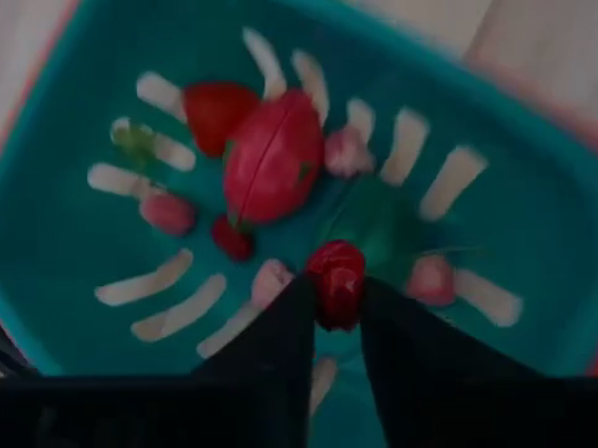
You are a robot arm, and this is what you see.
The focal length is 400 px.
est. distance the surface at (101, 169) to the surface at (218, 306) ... 9.7 cm
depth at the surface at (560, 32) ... 20.4 cm
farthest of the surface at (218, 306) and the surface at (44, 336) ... the surface at (218, 306)
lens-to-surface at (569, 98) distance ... 20.1 cm
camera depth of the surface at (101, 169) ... 21.1 cm
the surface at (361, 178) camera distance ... 20.6 cm
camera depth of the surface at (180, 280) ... 23.4 cm
